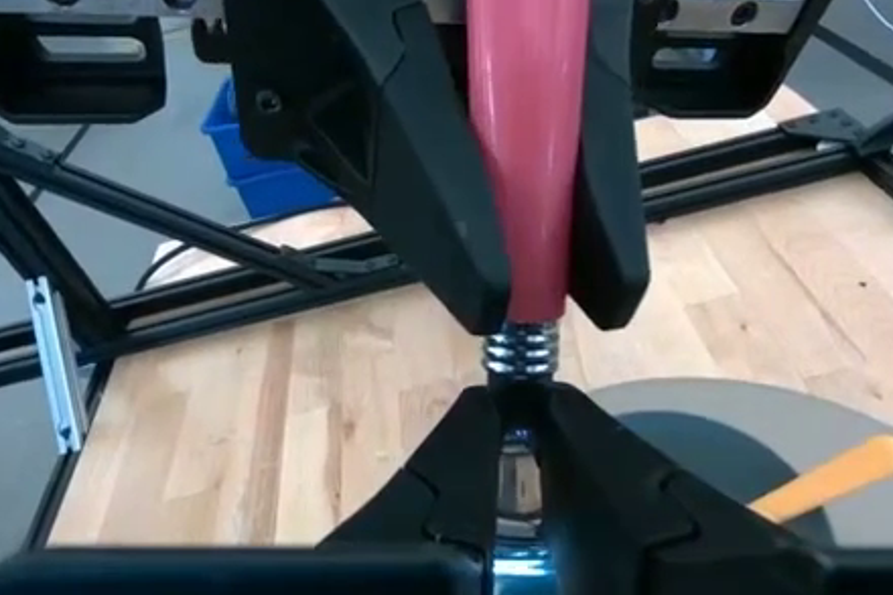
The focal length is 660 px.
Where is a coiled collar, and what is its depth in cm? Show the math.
Location: (512, 352)
Edge pixels: (484, 353), (557, 353)
Span in pixels = 557 - 484 = 73 px
Physical span: about 1.1 cm
Distance from the camera = focal length * physical span / span in pixels = 660 * 1.1 / 73 = 9.9 cm
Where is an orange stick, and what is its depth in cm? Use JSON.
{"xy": [833, 476], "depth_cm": 31.9}
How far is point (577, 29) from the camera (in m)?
0.09
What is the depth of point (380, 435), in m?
0.50
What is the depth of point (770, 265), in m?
0.54
